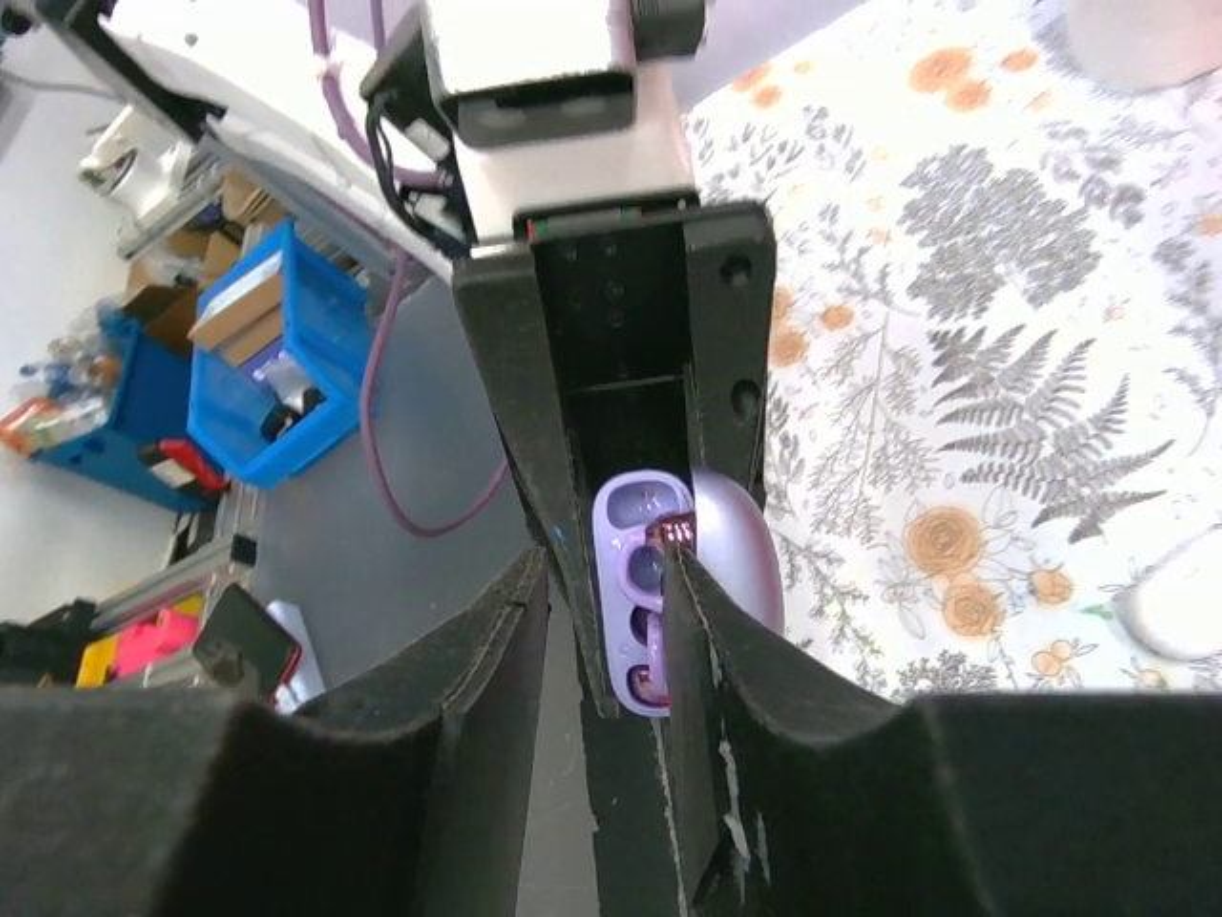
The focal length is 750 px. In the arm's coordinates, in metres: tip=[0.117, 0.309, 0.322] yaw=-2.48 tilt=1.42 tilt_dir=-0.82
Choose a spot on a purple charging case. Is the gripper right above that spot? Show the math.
Purple charging case: pixel (736, 553)
Where the gripper would land: (922, 765)
Error right in the image ≈ 0.015 m, ignoring height (the point only appears left of the landing spot because of the viewpoint)
Error up in the image ≈ 0.010 m
Image right, in the arm's axes = (cos(yaw), sin(yaw)) = (cos(-2.48), sin(-2.48)) = (-0.789, -0.614)
Image up, in the arm's axes = (-sin(yaw), cos(yaw)) = (0.614, -0.789)
Move = error right * image right + error up * image up = 0.015 * (-0.789, -0.614) + 0.010 * (0.614, -0.789) = (-0.006, -0.017) m
Goal = tip + move = (0.117, 0.309) + (-0.006, -0.017) = (0.111, 0.292) m
Length of the move = sqrt((-0.006)^2 + (-0.017)^2) = 0.018 m
Lined up (within 0.02 m)? 0.018 < 0.02, so yes
